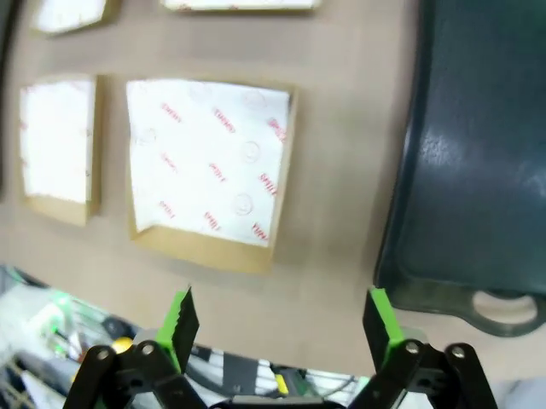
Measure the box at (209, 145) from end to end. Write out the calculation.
Physical size ≈ 15.0 cm
Edge pixels: (202, 263), (213, 79)
Size in pixels = √((213 - 202)² + (263 - 79)²) = 184 px
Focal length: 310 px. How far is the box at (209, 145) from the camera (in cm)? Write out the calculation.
Depth = focal length · physical size / size in pixels = 310 · 15.0 / 184 = 25.3 cm
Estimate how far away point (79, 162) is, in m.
0.281
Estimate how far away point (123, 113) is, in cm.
25.9
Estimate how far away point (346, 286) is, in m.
0.262
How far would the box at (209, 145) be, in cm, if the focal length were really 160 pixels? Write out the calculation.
Depth = focal length · physical size / size in pixels = 160 · 15.0 / 184 = 13.0 cm
